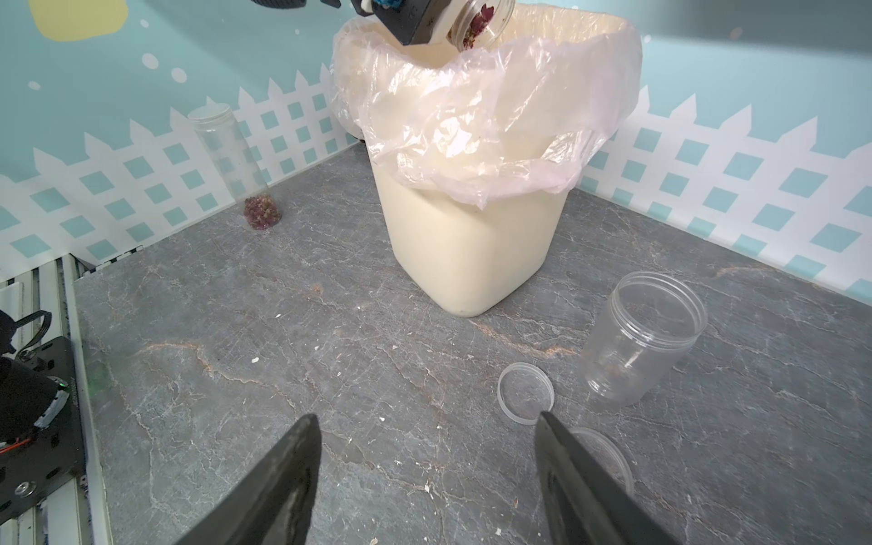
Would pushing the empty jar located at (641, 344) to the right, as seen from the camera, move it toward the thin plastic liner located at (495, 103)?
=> no
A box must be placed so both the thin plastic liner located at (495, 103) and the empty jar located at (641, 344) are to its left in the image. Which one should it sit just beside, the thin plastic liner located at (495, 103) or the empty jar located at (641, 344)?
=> the empty jar
